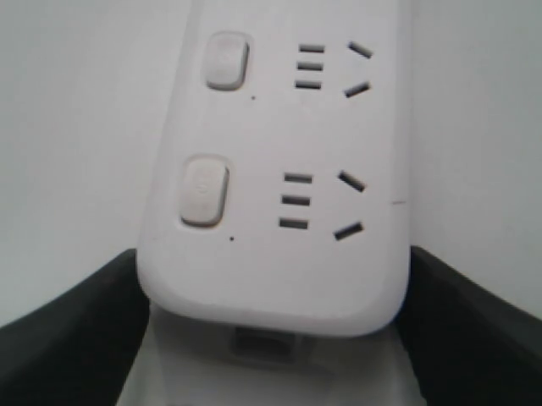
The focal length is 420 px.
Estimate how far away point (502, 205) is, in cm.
13.7
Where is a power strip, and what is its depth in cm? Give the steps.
Location: (275, 224)
Edge pixels: (156, 167), (406, 167)
Size in the image = 406 - 156 = 250 px
True size: about 6.1 cm
Depth = focal length * true size / size in the image = 420 * 6.1 / 250 = 10.2 cm
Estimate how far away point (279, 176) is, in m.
0.098
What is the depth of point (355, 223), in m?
0.095
